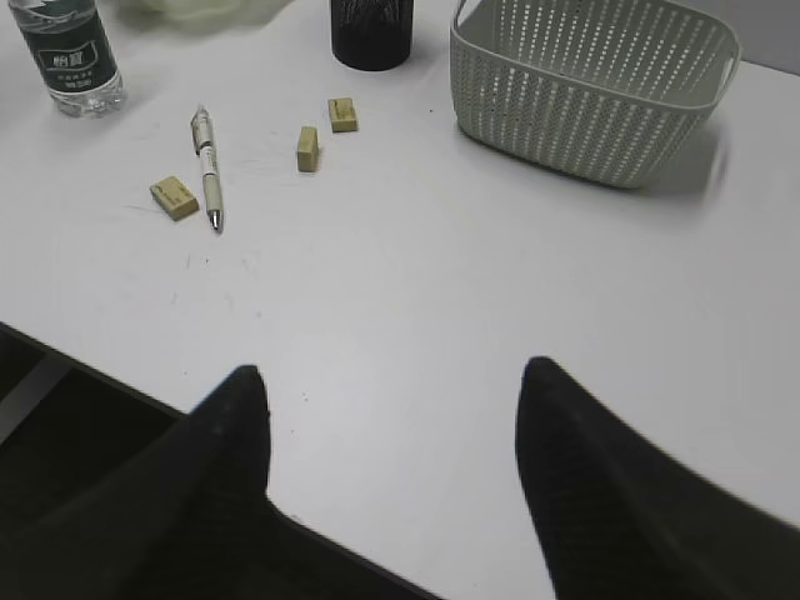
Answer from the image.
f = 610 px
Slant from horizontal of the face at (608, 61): 82 degrees
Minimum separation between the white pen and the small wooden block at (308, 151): 0.061 m
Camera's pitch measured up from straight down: 37 degrees
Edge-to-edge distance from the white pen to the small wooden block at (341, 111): 0.096 m
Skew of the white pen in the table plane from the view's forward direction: 19 degrees
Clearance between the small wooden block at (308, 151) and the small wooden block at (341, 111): 0.027 m
